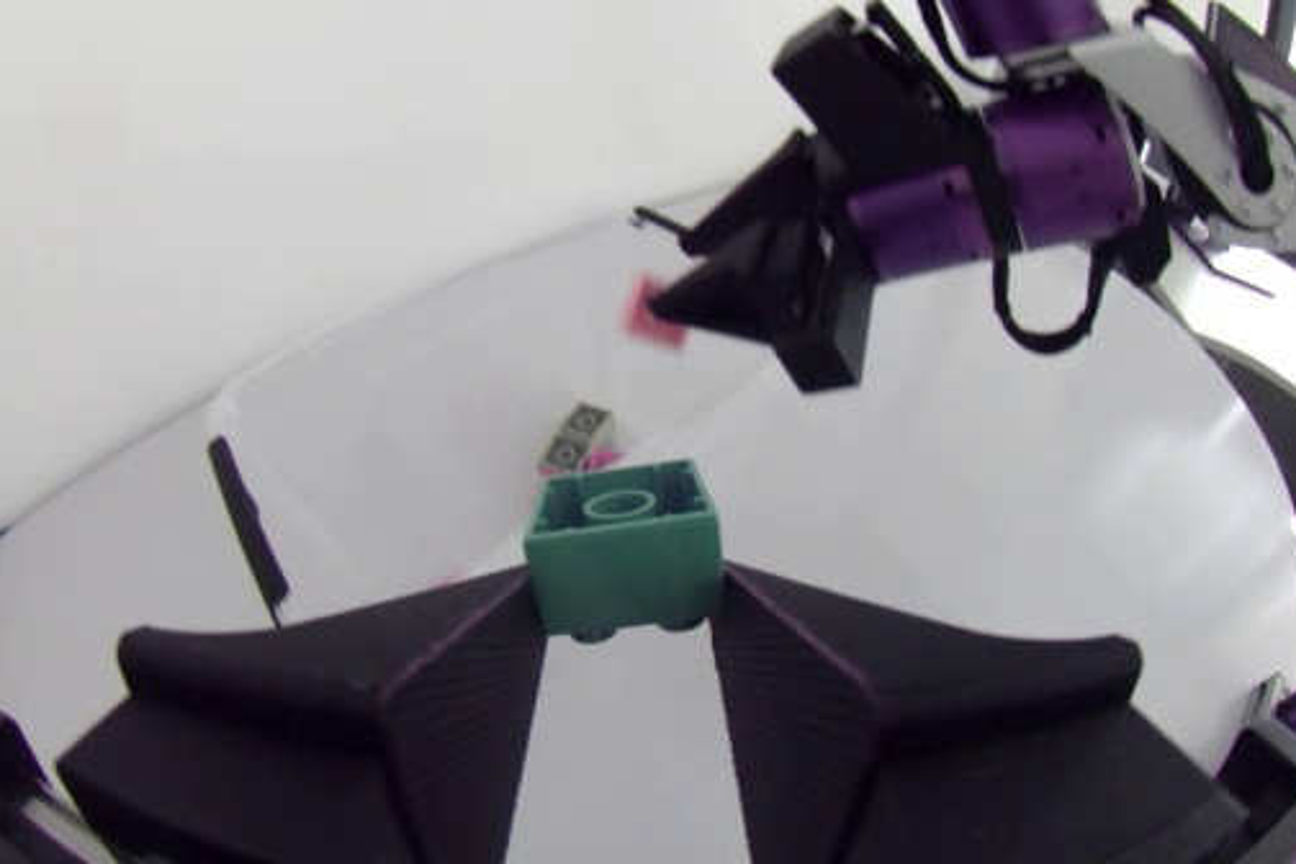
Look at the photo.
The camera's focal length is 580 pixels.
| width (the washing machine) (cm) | Not in the image |
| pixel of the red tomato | Not visible |
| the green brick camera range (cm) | 9.3 |
